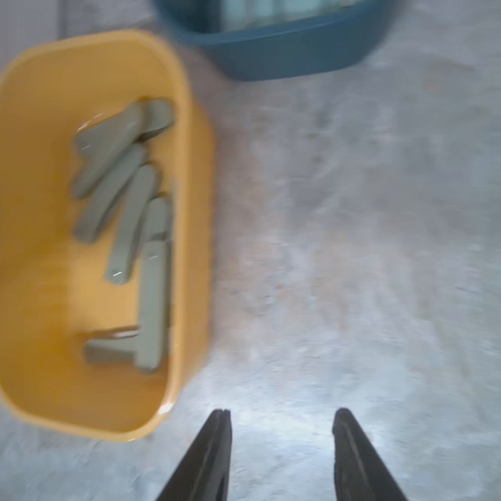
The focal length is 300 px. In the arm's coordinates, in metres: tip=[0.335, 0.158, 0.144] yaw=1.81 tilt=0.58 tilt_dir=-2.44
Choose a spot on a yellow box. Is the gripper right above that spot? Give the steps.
Yellow box: pixel (73, 81)
Spot straight below the gripper: (332, 330)
Error right in the image: about -0.199 m
Error up in the image: about 0.181 m
Image right, in the arm's axes = (cos(yaw), sin(yaw)) = (cos(1.81), sin(1.81)) = (-0.237, 0.972)
Image up, in the arm's axes = (-sin(yaw), cos(yaw)) = (-0.972, -0.237)
Move = error right * image right + error up * image up = -0.199 * (-0.237, 0.972) + 0.181 * (-0.972, -0.237) = (-0.129, -0.236) m
Target = tip + move = (0.335, 0.158) + (-0.129, -0.236) = (0.206, -0.078) m
Length of the move = sqrt((-0.129)^2 + (-0.236)^2) = 0.269 m
Lined up (within 0.02 m)? 0.269 >= 0.02, so no
